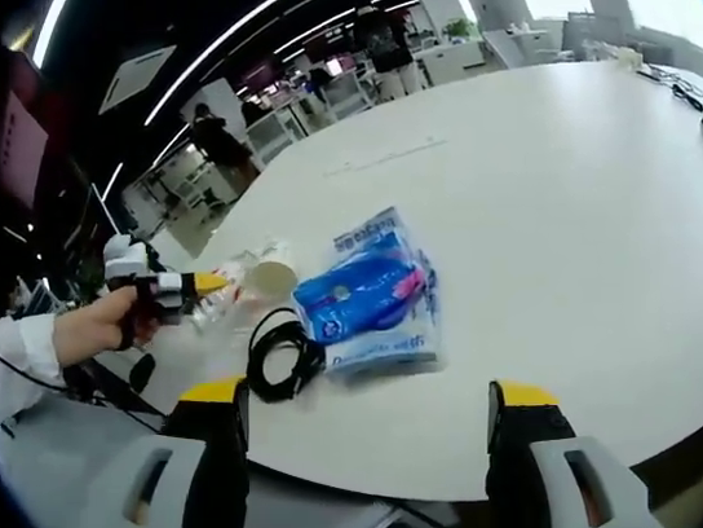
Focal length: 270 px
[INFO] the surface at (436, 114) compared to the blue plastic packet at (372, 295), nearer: The blue plastic packet at (372, 295)
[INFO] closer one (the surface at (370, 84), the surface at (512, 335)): The surface at (512, 335)
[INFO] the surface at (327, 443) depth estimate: 8.3 inches
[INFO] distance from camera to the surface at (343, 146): 30.4 inches
